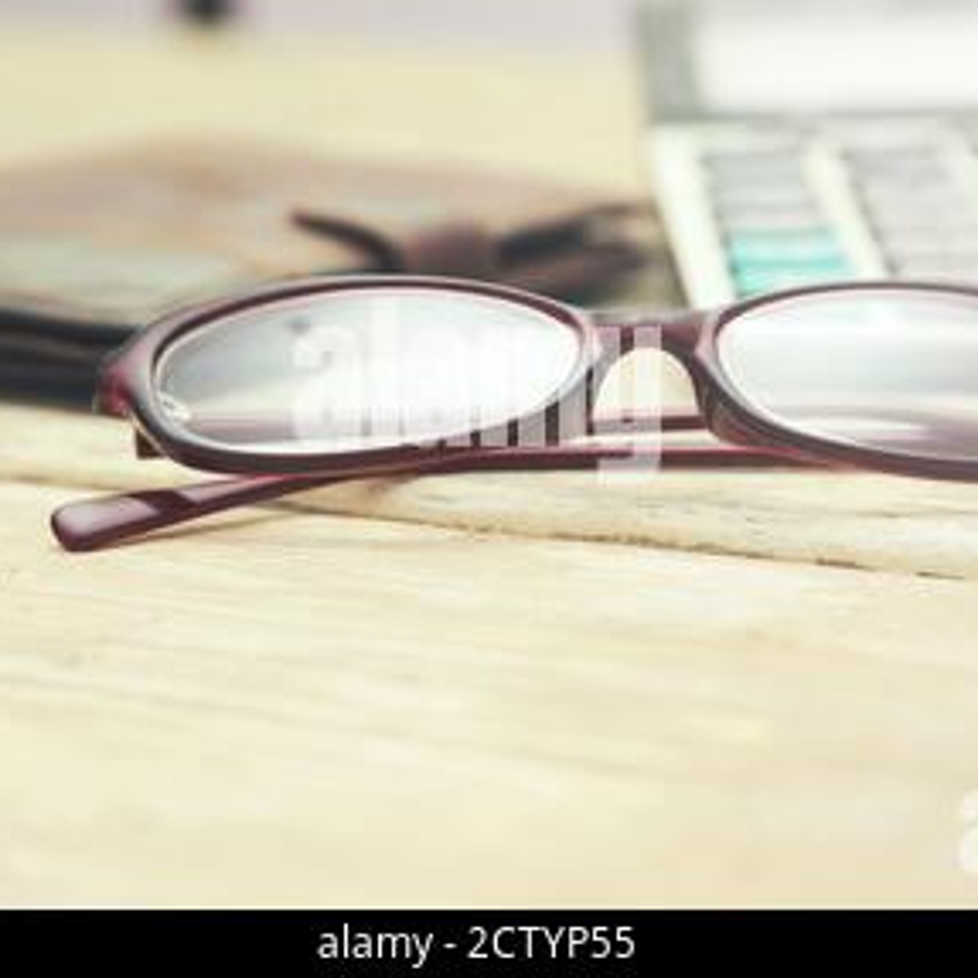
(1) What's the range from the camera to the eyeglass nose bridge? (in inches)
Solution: About 18.3 inches
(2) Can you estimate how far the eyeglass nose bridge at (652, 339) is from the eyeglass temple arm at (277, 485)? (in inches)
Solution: About 2.1 inches
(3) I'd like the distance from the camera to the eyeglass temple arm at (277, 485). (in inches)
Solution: About 17.9 inches
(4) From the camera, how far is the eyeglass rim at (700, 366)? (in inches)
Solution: About 18.2 inches
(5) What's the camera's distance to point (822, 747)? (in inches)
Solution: About 14.8 inches
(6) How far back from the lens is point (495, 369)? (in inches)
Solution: About 18.5 inches
